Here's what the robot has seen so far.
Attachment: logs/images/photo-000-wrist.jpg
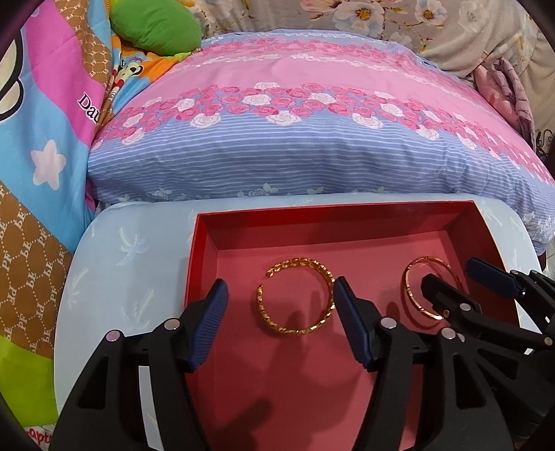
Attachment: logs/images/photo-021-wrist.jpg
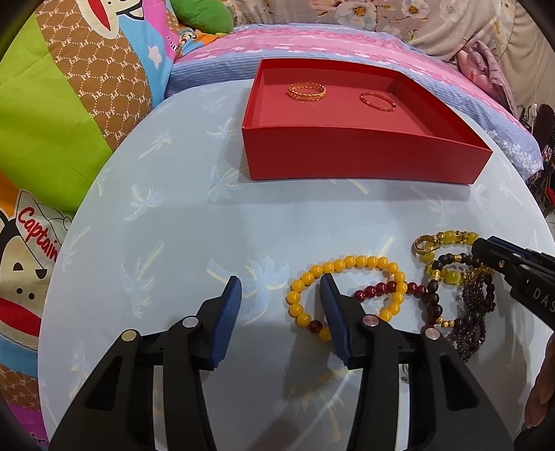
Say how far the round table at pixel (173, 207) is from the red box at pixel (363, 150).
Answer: 15.5 centimeters
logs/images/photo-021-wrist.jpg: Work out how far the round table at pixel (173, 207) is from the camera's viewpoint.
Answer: 16.3 centimeters
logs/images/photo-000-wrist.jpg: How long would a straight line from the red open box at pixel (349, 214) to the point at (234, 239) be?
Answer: 8.7 centimeters
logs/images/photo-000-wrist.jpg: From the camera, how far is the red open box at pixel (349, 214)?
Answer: 14.7 centimeters
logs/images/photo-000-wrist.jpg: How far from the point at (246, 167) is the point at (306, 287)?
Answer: 14.2 centimeters
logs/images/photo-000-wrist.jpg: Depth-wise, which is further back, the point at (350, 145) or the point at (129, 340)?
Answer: The point at (350, 145)
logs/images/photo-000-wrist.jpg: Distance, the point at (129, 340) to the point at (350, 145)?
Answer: 24.3 centimeters
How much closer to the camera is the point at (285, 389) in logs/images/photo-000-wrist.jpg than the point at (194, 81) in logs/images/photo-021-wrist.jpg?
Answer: 25.4 centimeters
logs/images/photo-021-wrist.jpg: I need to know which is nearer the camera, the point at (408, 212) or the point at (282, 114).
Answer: The point at (408, 212)
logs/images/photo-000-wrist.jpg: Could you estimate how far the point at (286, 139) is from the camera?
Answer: 21.2 centimeters
